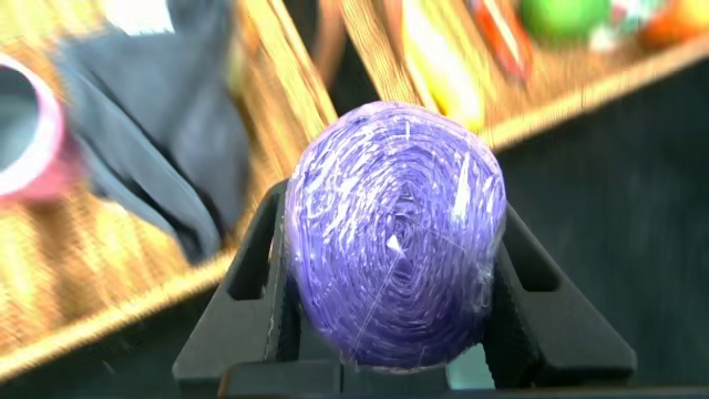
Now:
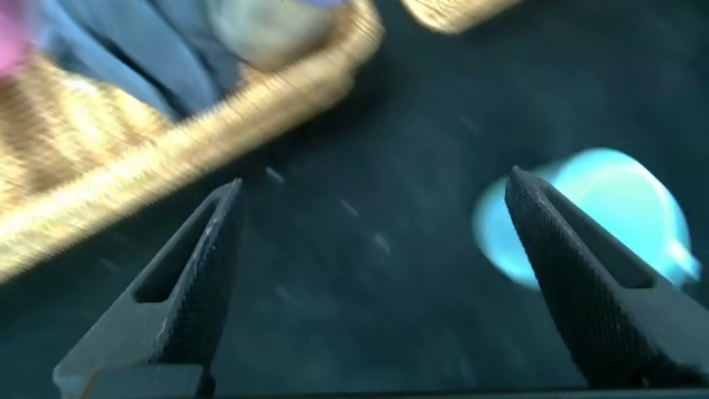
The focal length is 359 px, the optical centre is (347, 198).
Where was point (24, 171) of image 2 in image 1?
[51, 277]
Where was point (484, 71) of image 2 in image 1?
hidden
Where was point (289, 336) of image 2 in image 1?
out of view
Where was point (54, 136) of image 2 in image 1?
[82, 248]
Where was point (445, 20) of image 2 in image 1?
hidden
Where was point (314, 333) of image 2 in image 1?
out of view
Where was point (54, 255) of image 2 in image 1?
[60, 356]
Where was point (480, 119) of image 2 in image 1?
hidden
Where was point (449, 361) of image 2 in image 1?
out of view
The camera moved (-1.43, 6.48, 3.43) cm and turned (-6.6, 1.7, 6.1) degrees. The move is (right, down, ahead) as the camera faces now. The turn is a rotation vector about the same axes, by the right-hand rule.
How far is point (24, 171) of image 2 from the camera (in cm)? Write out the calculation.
Match in image 1: (51, 277)
Lens distortion: small
With the camera's turn undone = (51, 277) rotated by (6.6, -1.7, -6.1) degrees = (48, 267)
Disparity in y = 267 - 171 = 96 px
Pixels from centre = 267 - 198 = 69 px
Depth = (focal length * move down - pixels from centre * move ahead) / disparity = (359 * 6.48 - 69 * 3.43) / 96 = (2326.32 - 236.67) / 96 = 2089.65 / 96 = 21.8 cm
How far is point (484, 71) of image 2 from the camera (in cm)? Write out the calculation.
Match in image 1: hidden, so can't triangulate
Depth: about 29.2 cm
